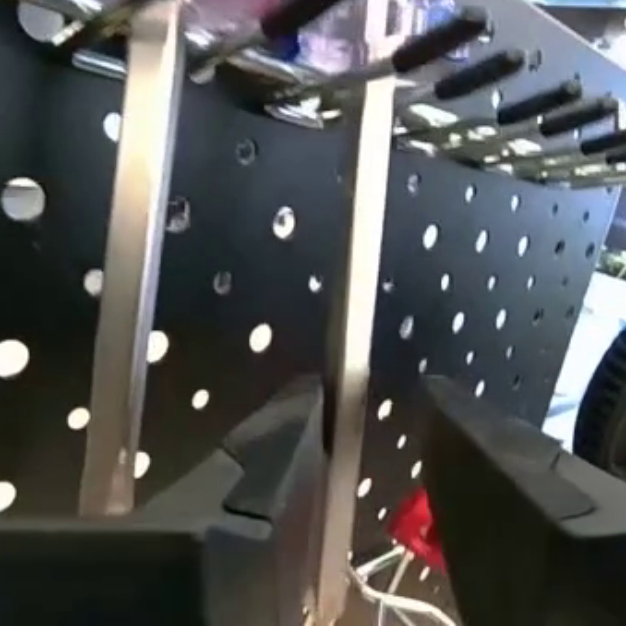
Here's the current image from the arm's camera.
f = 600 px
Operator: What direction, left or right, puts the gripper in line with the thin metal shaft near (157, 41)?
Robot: Left
